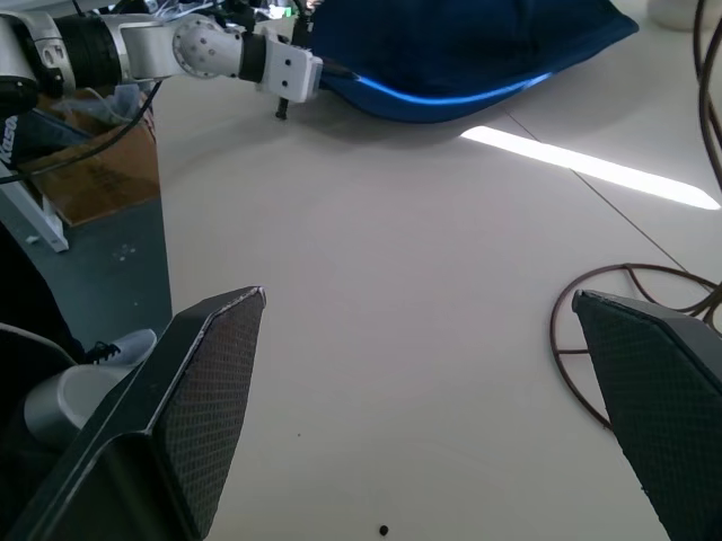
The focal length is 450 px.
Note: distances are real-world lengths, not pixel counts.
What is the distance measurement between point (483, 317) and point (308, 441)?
154mm

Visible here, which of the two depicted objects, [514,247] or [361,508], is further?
[514,247]

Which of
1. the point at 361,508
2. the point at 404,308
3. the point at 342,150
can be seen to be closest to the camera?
the point at 361,508

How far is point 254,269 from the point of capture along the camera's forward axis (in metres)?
0.381

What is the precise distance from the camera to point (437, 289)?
0.352 m

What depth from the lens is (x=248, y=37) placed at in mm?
408

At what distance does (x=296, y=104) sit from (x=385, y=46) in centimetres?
12.7

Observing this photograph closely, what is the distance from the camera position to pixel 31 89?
0.347 metres

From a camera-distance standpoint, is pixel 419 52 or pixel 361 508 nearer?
pixel 361 508

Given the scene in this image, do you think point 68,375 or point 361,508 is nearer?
point 361,508

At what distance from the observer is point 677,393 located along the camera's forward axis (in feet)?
0.228

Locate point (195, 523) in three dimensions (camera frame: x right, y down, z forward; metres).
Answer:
(-0.024, 0.038, 0.066)

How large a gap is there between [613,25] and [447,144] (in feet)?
0.755

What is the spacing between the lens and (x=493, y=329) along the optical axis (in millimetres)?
324

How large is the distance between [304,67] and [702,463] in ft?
1.343

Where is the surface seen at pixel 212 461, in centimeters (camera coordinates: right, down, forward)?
(-2.3, 3.1, 7.2)

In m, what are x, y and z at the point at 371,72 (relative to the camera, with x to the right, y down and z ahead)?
(0.018, -0.220, 0.492)

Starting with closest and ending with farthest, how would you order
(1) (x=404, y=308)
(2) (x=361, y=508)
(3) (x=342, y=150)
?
(2) (x=361, y=508)
(1) (x=404, y=308)
(3) (x=342, y=150)

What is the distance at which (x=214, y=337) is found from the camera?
2.94 inches

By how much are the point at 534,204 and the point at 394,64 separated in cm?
22.3

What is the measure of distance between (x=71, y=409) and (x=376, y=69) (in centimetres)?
45.7

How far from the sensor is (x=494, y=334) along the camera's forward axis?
1.057 feet

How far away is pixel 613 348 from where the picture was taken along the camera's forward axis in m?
0.089
